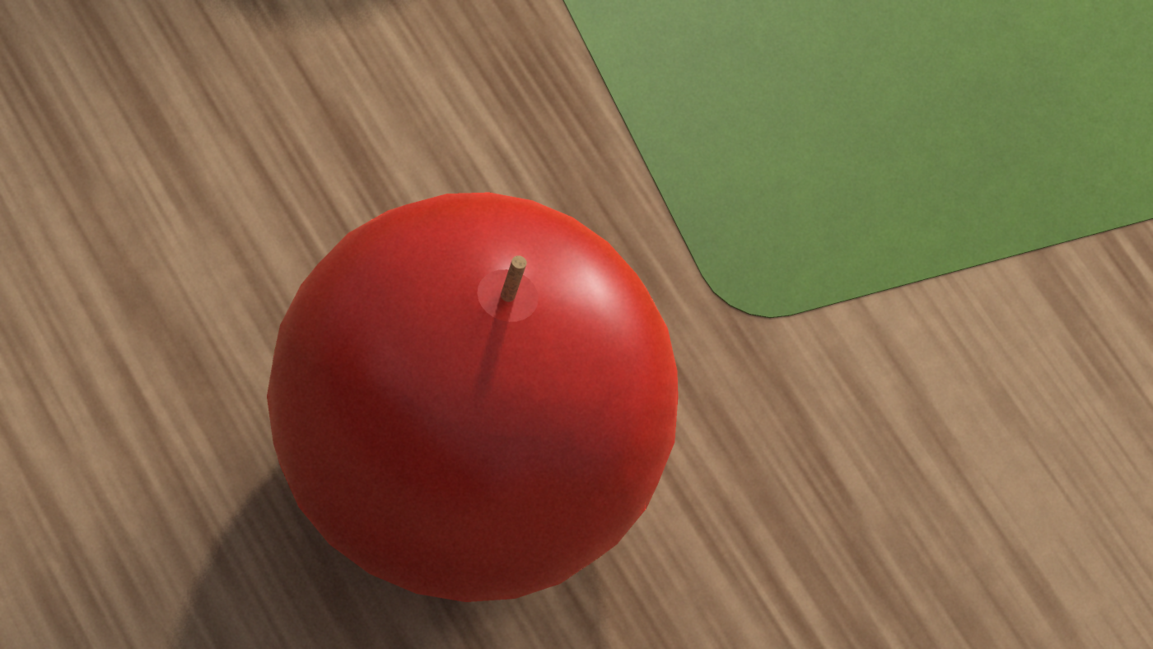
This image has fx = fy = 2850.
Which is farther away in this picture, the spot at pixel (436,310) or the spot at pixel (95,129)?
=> the spot at pixel (95,129)
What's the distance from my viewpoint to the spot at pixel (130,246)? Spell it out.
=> fifty-four centimetres
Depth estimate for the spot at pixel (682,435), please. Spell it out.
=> fifty-four centimetres
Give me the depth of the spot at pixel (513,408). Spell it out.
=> forty-seven centimetres
